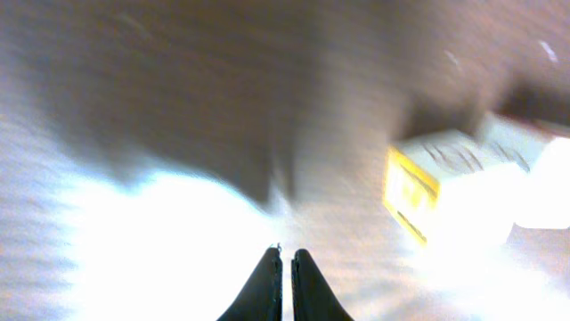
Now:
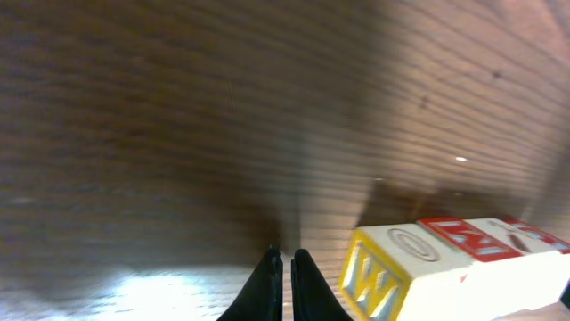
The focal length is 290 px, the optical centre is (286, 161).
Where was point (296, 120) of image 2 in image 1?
out of view
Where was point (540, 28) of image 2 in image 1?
out of view
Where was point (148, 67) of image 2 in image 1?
out of view
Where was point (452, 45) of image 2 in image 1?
out of view
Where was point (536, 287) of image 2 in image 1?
out of view
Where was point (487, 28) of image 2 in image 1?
out of view
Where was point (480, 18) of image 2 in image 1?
out of view
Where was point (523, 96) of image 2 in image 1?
out of view
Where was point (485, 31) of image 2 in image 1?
out of view
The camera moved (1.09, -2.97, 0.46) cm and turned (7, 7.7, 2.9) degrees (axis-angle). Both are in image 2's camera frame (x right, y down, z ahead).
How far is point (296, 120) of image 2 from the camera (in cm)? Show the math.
Match in image 1: out of view, so can't triangulate
Estimated depth ≈ 8.6 cm
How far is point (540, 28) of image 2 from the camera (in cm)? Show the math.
Match in image 1: out of view, so can't triangulate
Estimated depth ≈ 11.7 cm
